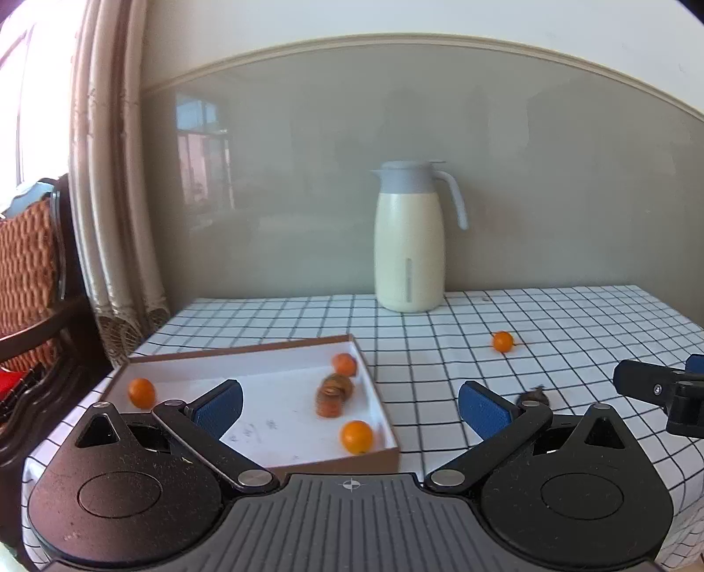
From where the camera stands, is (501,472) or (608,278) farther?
(608,278)

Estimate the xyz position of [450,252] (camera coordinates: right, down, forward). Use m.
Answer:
(0.208, -0.107, 0.664)

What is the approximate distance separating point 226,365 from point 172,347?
0.173m

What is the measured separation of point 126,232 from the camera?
606 mm

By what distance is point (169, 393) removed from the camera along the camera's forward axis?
38.3cm

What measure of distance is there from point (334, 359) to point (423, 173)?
34.1 centimetres

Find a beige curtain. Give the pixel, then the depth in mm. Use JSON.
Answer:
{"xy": [110, 211], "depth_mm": 557}

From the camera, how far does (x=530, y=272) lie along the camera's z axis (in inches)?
26.12

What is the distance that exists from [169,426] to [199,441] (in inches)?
0.50

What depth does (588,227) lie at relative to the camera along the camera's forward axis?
61.3 centimetres

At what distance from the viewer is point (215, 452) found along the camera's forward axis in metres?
0.068

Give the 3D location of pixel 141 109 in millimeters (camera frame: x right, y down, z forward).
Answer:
(-521, -482, 587)

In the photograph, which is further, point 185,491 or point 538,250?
point 538,250

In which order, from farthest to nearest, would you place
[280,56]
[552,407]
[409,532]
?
[280,56] → [552,407] → [409,532]

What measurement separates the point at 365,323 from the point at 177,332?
1.168 ft

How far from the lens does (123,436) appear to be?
6.5 centimetres

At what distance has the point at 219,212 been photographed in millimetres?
671

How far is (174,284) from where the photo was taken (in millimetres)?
737

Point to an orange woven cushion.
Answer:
(27, 273)
